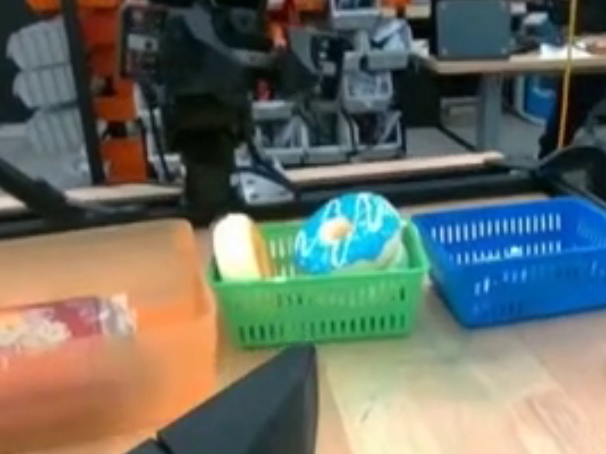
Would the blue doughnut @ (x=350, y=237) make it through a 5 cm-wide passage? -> No.
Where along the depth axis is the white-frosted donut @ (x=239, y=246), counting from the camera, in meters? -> 0.511 m.
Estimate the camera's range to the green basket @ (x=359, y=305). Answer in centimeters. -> 51.0 cm.
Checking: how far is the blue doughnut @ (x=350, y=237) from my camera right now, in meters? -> 0.513 m.
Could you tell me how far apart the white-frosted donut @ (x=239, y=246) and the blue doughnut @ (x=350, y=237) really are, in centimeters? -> 7.8 cm.
